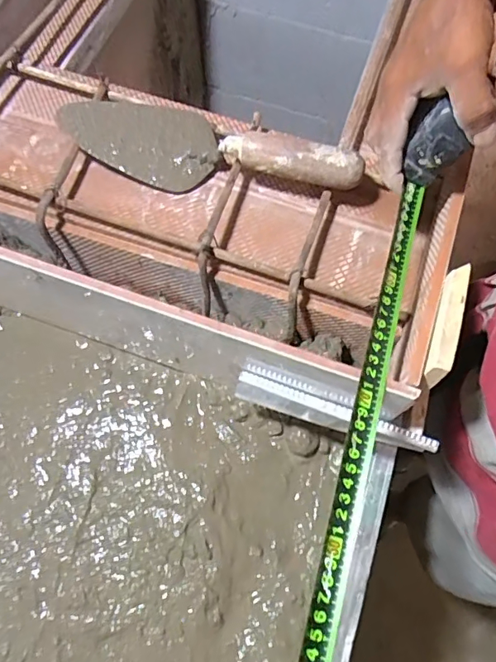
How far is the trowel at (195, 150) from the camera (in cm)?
47.4
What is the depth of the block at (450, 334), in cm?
35.8
